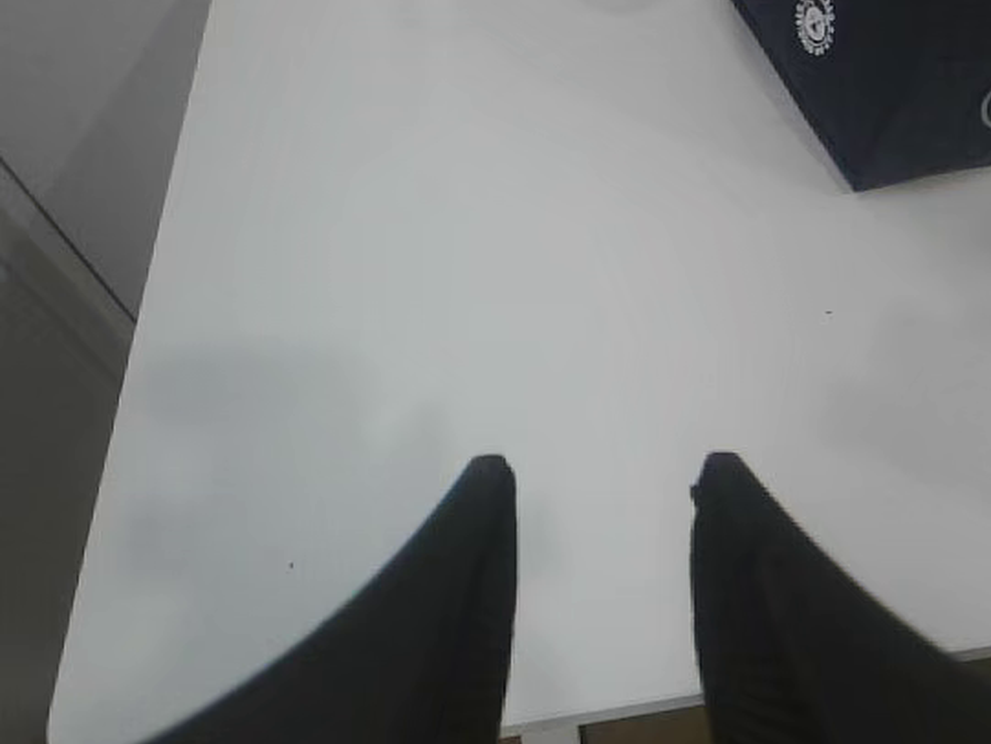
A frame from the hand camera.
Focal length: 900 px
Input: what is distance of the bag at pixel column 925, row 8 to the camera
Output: 34.7 cm
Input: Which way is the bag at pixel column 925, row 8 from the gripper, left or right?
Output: Right
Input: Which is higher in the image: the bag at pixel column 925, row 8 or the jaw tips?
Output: The bag at pixel column 925, row 8
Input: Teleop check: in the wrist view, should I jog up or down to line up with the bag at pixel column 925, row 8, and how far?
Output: 4.9 cm up
